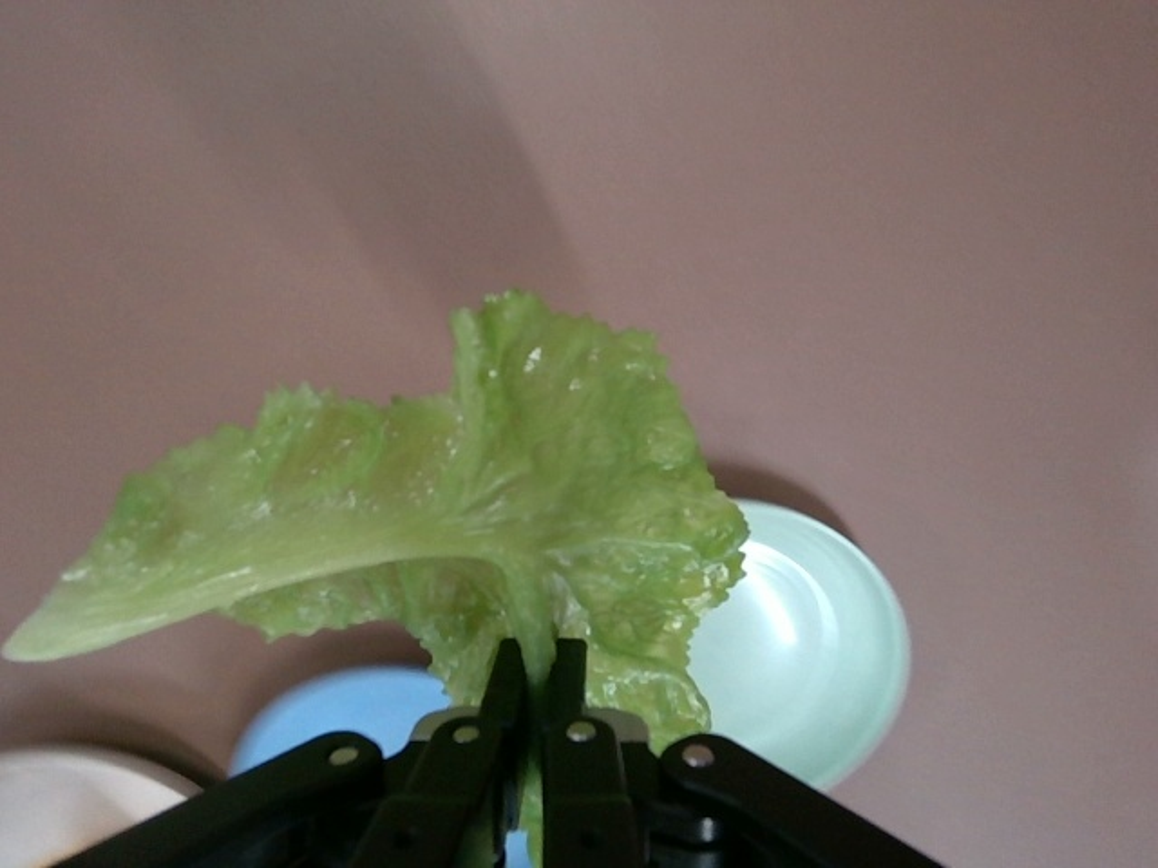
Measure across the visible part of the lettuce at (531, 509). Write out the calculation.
Physical size ≈ 12.9 cm
Endpoints: (160, 461), (745, 538)
Size in the image = sqrt((745 - 160)^2 + (538 - 461)^2) = 590 px
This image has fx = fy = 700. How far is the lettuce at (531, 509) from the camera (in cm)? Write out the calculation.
Depth = focal length * physical size / size in the image = 700 * 12.9 / 590 = 15.3 cm
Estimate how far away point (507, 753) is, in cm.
12.5
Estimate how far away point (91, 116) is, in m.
0.31
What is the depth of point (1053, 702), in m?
0.41
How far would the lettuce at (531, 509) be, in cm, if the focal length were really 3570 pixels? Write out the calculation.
Depth = focal length * physical size / size in the image = 3570 * 12.9 / 590 = 78.1 cm
